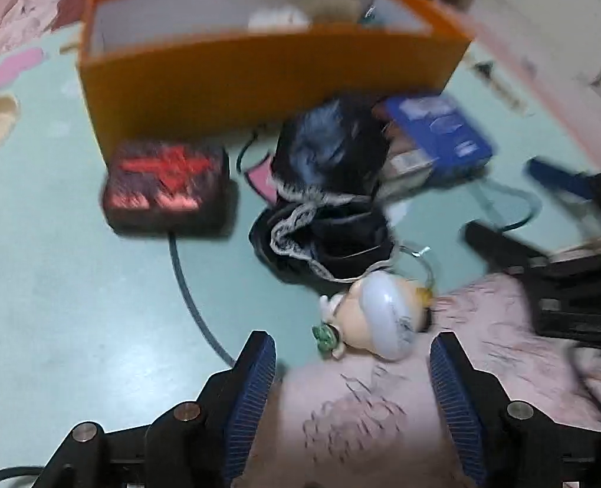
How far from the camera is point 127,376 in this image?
0.155m

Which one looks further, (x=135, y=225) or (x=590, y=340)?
(x=135, y=225)

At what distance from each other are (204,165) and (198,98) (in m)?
0.047

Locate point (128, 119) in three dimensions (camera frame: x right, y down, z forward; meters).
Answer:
(-0.103, -0.072, 0.189)

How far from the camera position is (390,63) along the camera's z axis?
22.5cm

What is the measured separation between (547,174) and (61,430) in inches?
15.18

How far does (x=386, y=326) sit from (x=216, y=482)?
0.275 ft

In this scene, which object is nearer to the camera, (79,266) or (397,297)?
(397,297)

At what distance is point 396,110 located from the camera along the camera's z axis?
237 millimetres

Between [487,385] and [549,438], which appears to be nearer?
[549,438]

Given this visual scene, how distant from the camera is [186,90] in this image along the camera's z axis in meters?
0.187

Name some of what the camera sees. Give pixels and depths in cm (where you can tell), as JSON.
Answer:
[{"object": "orange box", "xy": [258, 90], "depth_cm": 20.9}, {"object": "blue tin", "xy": [435, 137], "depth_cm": 23.1}, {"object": "black lace cloth", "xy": [329, 184]}]

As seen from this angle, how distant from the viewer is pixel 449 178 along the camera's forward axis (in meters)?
0.249

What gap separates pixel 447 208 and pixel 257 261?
134 mm

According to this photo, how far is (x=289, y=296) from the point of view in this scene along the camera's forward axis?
0.187 m

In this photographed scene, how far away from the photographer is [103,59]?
14.8 centimetres

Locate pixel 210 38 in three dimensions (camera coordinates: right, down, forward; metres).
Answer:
(-0.050, -0.106, 0.164)

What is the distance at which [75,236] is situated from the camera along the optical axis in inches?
7.22
